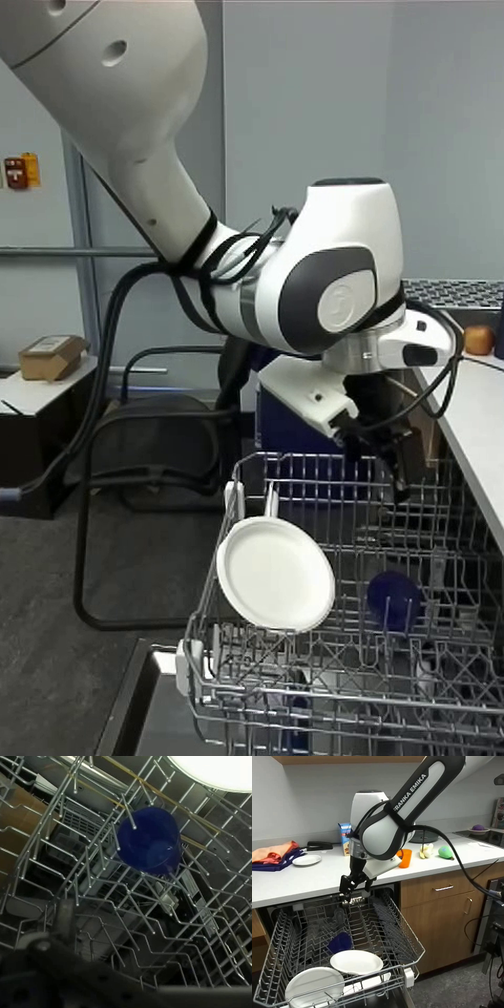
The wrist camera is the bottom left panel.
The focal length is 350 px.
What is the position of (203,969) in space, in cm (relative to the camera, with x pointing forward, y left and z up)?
(58.5, -12.6, -14.3)

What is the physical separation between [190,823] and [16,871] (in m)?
0.24

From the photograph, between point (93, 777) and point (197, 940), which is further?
point (197, 940)

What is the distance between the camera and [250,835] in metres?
0.50

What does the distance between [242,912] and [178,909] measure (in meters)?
0.10

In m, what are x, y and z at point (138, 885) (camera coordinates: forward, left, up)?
(0.512, -0.017, -0.005)

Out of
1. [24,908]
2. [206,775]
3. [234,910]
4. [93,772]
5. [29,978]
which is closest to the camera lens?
[29,978]

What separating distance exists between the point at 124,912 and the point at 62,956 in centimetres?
44.8

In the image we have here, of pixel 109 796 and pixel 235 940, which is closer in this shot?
pixel 109 796

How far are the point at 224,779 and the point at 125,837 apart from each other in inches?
5.06

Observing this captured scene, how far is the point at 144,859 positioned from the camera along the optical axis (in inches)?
16.34

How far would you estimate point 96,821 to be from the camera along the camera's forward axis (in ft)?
1.56

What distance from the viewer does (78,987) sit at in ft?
0.29

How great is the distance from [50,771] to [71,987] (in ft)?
1.26

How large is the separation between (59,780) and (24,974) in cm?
36.1

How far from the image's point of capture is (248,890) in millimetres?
561

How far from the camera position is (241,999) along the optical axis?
0.10 m

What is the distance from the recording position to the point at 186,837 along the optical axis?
0.49m

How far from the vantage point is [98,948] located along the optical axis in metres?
0.59

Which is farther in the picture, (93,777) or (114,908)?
(114,908)

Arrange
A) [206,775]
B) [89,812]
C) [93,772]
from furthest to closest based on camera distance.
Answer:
[89,812]
[93,772]
[206,775]

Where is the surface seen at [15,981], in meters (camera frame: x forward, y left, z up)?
(0.110, 0.036, -0.032)

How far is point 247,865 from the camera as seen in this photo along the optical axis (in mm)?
509
